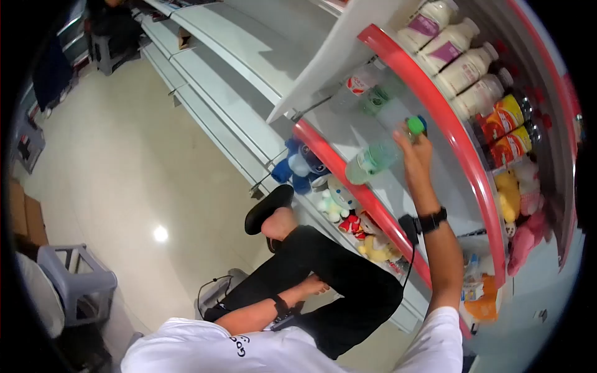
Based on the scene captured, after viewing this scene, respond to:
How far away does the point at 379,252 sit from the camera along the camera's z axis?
69.9cm

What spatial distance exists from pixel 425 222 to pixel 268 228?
16.55 inches

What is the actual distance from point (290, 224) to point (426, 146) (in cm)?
43.0

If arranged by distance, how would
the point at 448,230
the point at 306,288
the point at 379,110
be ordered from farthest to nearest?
1. the point at 379,110
2. the point at 306,288
3. the point at 448,230

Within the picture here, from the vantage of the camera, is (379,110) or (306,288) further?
(379,110)

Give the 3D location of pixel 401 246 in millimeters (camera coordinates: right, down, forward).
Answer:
(337, 200, 543)

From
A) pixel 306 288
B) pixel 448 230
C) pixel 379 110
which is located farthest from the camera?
pixel 379 110

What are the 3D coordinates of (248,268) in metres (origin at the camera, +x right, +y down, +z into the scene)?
(-0.281, 0.459, 0.961)

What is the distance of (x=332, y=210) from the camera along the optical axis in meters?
0.740

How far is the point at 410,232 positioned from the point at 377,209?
0.187 metres

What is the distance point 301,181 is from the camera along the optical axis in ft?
2.496

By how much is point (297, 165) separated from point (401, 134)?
43.7 centimetres

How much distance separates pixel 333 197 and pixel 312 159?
0.165m

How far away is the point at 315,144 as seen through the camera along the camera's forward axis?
1.719 feet

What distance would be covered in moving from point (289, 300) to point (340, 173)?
375 mm

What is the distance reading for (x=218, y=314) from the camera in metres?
0.384

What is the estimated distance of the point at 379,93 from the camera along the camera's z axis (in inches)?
21.05

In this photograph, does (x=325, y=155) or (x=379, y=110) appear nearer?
(x=325, y=155)

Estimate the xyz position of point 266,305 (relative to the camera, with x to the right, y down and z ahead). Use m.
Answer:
(-0.079, 0.289, 0.391)

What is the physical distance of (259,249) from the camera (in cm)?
102.5

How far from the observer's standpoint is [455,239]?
27.3 cm

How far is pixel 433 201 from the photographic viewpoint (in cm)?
30.1
